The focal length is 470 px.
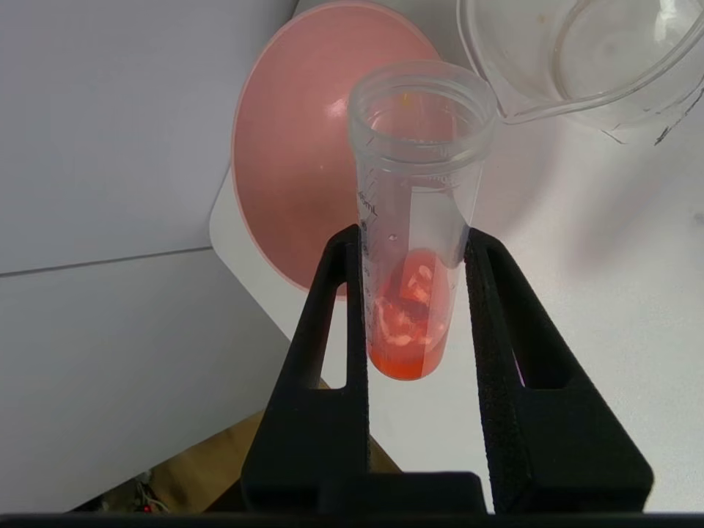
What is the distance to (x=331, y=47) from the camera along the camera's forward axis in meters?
0.263

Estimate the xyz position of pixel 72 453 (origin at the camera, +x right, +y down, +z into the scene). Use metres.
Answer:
(-0.295, 0.200, 0.512)

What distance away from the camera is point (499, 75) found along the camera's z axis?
256 millimetres

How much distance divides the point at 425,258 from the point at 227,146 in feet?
1.012

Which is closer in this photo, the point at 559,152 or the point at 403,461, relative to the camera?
the point at 559,152

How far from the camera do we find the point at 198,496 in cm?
207.5

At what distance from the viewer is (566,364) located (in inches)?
3.17

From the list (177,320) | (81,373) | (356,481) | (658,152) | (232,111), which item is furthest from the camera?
(177,320)

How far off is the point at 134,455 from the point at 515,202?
58.3 cm

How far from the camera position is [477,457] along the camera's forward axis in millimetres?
302

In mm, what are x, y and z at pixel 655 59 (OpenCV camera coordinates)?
(143, -96, 213)

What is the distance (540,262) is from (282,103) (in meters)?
0.179

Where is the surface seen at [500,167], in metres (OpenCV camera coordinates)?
(0.085, -0.055, 0.267)

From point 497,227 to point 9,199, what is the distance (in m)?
0.293

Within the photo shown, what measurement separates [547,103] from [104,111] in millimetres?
261

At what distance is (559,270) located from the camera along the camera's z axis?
25.5 cm

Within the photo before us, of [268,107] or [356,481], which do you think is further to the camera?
[268,107]

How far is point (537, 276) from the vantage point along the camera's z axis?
262 millimetres

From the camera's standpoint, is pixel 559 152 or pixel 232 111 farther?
pixel 232 111

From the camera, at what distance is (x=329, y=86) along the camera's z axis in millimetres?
290

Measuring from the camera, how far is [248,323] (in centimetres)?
60.8

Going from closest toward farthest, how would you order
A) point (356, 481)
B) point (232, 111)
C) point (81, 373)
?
1. point (356, 481)
2. point (232, 111)
3. point (81, 373)
